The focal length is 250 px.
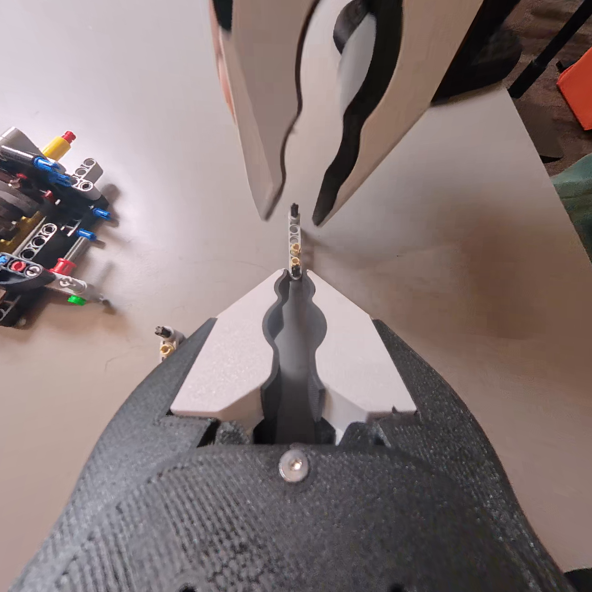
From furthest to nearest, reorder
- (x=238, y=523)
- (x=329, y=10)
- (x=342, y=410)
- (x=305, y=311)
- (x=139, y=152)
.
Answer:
(x=329, y=10)
(x=139, y=152)
(x=305, y=311)
(x=342, y=410)
(x=238, y=523)

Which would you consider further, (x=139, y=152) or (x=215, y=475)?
(x=139, y=152)

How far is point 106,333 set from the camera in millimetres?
136

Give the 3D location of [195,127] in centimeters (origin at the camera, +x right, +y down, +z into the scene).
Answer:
(-7.5, -12.7, 18.7)

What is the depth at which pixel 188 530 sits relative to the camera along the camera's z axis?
42 millimetres

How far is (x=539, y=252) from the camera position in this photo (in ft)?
0.626

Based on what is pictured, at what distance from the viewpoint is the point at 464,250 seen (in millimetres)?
183

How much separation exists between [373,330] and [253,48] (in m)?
0.093

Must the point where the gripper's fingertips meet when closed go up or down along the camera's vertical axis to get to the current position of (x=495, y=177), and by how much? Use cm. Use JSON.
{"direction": "up", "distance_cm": 8.6}

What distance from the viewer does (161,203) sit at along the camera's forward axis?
164 mm

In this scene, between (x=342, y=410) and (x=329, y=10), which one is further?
(x=329, y=10)

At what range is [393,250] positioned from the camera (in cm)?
17.6

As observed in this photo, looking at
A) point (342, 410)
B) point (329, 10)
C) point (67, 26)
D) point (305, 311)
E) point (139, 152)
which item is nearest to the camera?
point (342, 410)

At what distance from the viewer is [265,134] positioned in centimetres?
8.5

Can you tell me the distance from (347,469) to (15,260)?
16.6 centimetres

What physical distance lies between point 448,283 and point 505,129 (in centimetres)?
18.0

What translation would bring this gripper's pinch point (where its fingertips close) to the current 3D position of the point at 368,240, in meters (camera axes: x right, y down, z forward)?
(0.051, -0.025, 0.023)

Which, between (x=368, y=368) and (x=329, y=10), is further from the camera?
(x=329, y=10)

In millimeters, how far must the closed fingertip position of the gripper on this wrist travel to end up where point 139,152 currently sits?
141

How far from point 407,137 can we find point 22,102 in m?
0.289

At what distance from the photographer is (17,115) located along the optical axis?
17.1 centimetres

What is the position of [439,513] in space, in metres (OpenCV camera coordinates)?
(0.026, 0.039, 0.044)

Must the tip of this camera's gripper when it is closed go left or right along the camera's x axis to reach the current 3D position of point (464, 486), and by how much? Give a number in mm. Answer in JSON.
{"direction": "right", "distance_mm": 34}

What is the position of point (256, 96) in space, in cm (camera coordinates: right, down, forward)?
(-1.2, -6.1, 7.6)

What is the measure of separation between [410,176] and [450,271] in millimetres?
84

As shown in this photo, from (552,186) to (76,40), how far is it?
41.2 cm

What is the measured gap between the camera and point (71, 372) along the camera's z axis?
5.03 inches
